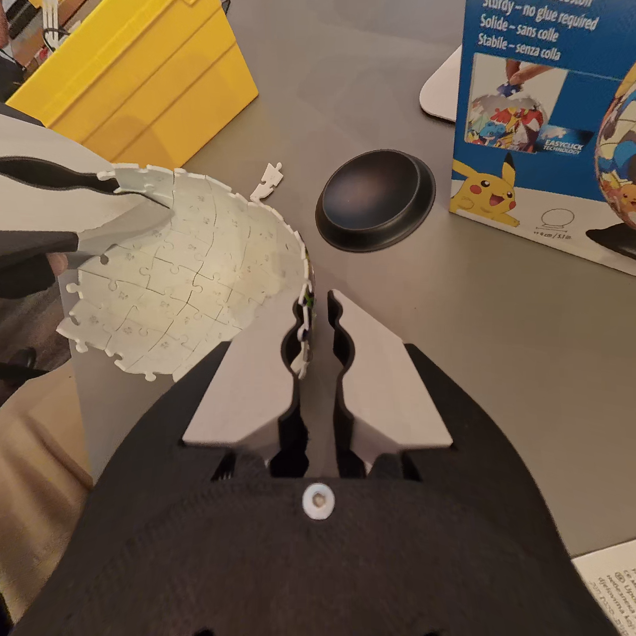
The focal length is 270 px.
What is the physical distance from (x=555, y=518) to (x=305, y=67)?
0.431 m

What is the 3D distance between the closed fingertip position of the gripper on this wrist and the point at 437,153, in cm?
14.7

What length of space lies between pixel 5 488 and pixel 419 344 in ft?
1.315

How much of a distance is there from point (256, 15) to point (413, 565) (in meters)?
0.611

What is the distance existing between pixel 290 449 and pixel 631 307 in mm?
194

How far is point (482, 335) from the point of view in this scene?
149 millimetres

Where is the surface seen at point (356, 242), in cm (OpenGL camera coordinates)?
(2.8, 5.5, -19.4)

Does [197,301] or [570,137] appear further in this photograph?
[197,301]

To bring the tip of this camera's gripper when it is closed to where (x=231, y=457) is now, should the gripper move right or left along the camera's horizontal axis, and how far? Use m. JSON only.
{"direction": "left", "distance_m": 0.021}

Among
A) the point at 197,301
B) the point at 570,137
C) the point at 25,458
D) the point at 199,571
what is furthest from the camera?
the point at 25,458

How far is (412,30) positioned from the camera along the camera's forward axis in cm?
25.4

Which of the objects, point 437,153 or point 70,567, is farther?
point 437,153

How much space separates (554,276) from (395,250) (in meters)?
0.089

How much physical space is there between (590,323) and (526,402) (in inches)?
2.00

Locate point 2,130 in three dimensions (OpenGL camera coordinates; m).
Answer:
(-0.139, 0.083, -0.118)

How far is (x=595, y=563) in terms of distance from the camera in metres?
0.107

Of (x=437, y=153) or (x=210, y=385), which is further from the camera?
(x=437, y=153)

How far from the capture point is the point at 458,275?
0.540 ft

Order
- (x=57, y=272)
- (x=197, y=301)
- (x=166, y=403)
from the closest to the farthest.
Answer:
1. (x=166, y=403)
2. (x=57, y=272)
3. (x=197, y=301)

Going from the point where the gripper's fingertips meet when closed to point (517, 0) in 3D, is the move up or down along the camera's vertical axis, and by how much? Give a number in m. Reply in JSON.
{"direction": "up", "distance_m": 0.082}

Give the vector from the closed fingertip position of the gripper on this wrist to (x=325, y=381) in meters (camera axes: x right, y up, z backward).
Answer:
(0.005, -0.056, -0.022)

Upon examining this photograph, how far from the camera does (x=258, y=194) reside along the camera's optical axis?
0.255m

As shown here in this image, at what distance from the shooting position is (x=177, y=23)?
23.9 cm

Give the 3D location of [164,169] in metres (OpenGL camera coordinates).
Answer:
(-0.078, 0.076, -0.136)

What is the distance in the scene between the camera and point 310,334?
161 mm

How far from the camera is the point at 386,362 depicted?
87 millimetres

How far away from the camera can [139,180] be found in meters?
0.140
